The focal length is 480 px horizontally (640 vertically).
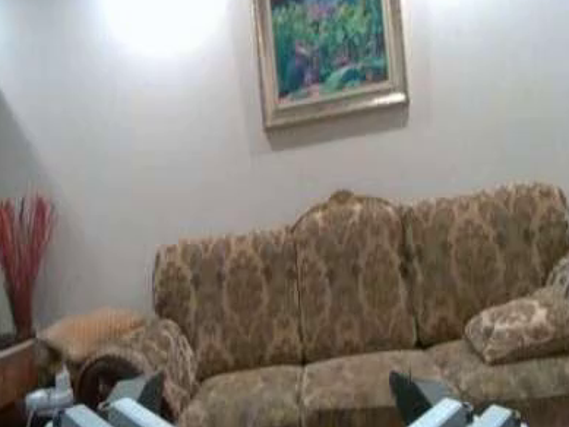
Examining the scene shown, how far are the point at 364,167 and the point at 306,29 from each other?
2.152 ft

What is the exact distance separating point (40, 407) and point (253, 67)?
166.9 centimetres

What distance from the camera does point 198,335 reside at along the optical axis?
7.551ft

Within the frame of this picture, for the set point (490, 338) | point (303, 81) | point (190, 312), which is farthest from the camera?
point (303, 81)

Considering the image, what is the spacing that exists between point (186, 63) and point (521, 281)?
1.91 metres

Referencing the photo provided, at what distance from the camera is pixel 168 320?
2.32 metres

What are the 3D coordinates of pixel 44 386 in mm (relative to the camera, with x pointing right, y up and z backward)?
(-1160, -628, -2203)

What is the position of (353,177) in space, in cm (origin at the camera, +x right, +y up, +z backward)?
(37.0, 14.6, -264.4)

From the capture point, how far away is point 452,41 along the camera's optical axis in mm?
2628

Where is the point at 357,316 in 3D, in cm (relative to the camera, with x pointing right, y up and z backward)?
(34.1, -36.7, -227.2)

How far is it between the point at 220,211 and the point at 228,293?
1.496 ft

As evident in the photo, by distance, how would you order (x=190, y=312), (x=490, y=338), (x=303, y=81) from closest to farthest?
(x=490, y=338), (x=190, y=312), (x=303, y=81)

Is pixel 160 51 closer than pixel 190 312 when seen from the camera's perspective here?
No

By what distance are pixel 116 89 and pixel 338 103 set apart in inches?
50.10

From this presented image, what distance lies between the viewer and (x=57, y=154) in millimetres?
2717

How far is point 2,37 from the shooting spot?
2751mm

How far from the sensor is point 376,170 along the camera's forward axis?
264.0 centimetres

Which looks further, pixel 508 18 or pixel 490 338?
pixel 508 18

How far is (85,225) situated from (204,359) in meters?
1.00

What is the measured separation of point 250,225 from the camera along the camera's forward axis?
104.47 inches

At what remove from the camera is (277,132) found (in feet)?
8.74

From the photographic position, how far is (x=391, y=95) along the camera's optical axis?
8.641 ft

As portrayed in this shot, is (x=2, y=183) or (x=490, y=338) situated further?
(x=2, y=183)
